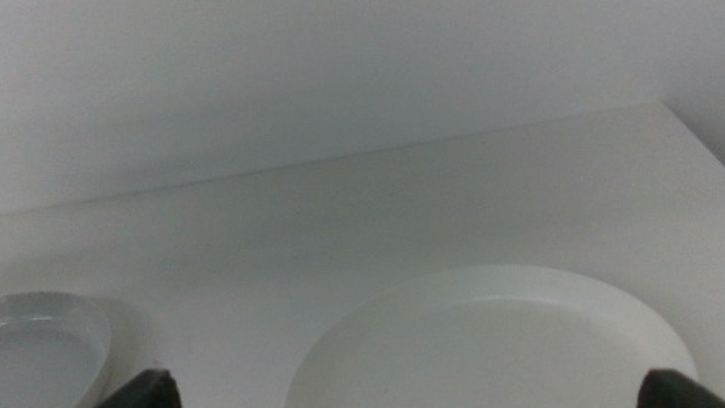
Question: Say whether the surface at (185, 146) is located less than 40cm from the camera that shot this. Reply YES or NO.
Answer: NO.

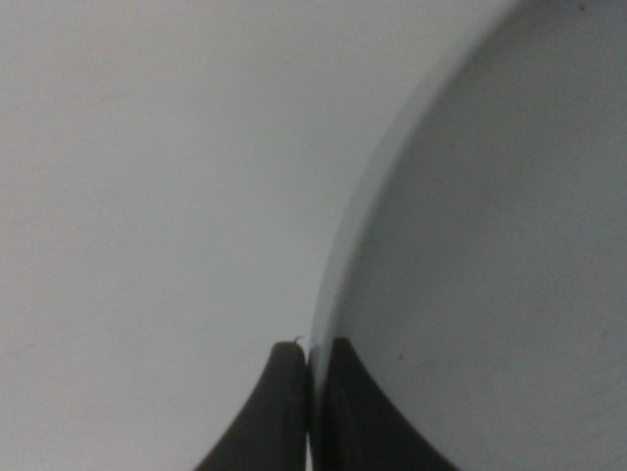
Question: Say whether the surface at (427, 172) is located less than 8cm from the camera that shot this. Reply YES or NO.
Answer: NO.

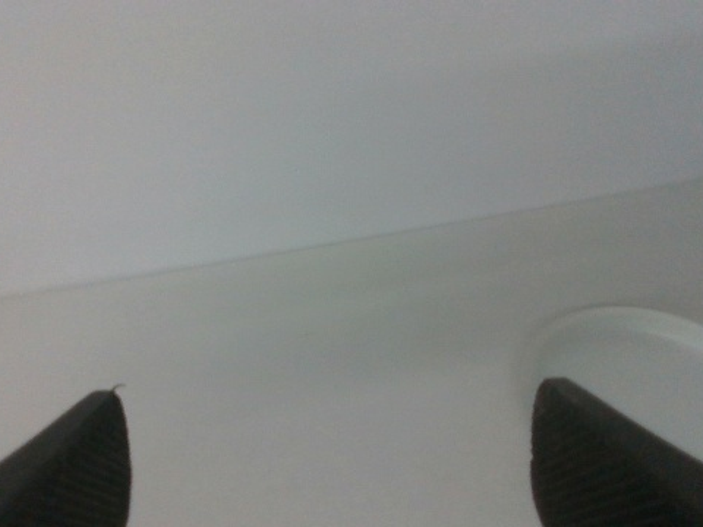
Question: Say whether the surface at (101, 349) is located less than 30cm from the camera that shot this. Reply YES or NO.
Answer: NO.

